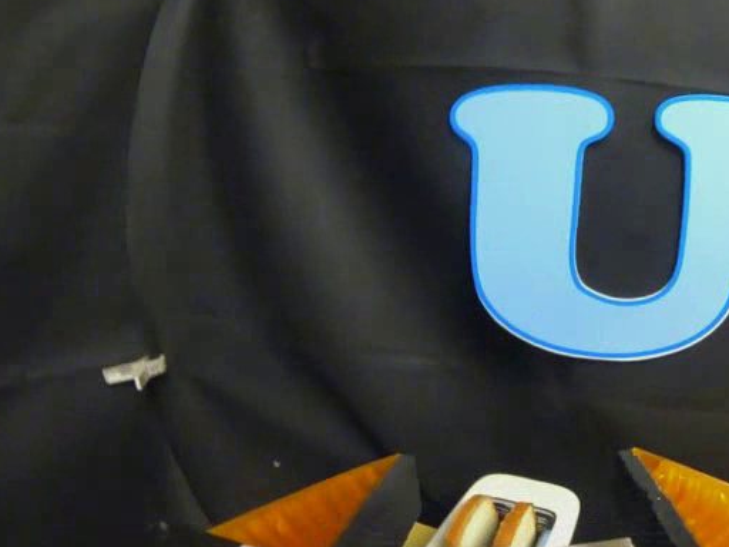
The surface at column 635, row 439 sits 0.394 m from the camera.
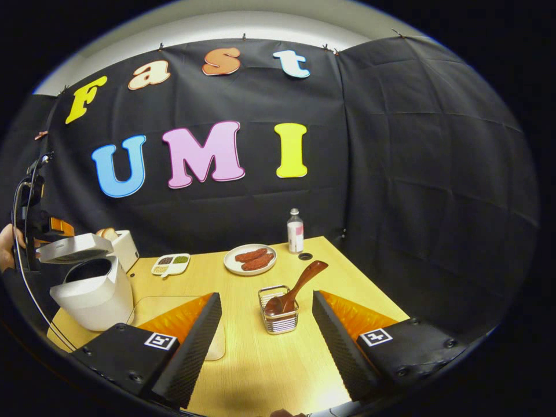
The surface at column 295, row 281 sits 0.549 m from the camera.
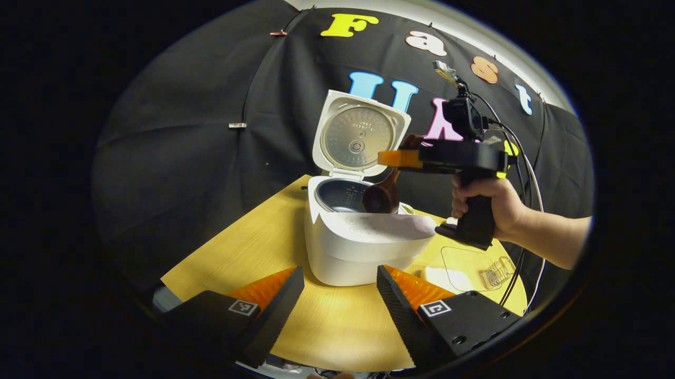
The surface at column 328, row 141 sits 0.410 m from the camera.
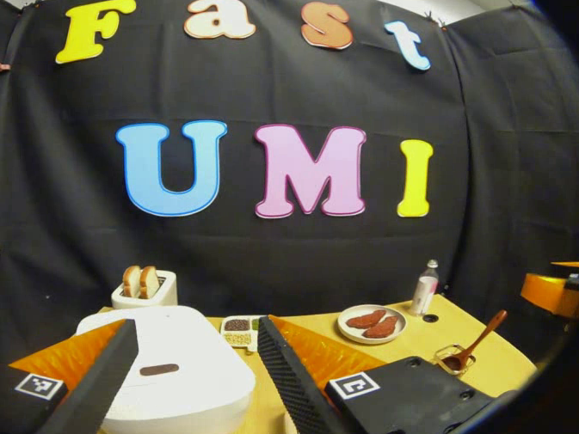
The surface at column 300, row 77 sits 0.761 m from the camera.
